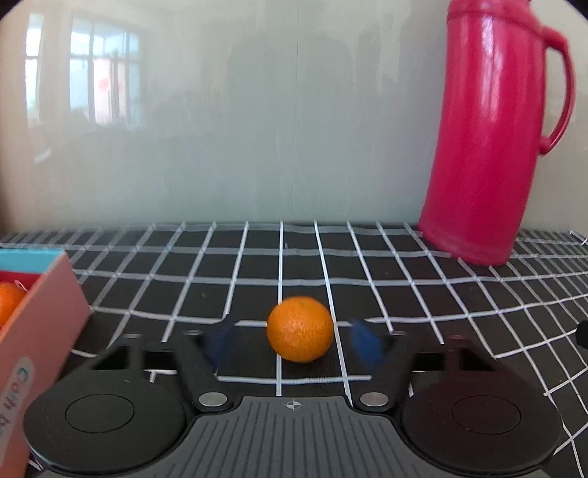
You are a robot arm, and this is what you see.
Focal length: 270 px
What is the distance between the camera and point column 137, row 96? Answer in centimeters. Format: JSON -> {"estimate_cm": 26.2}
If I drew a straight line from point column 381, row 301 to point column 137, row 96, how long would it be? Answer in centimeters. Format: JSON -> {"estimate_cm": 35.8}
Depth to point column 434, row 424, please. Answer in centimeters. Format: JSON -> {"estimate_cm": 4.7}
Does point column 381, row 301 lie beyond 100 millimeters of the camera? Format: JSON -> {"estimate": true}
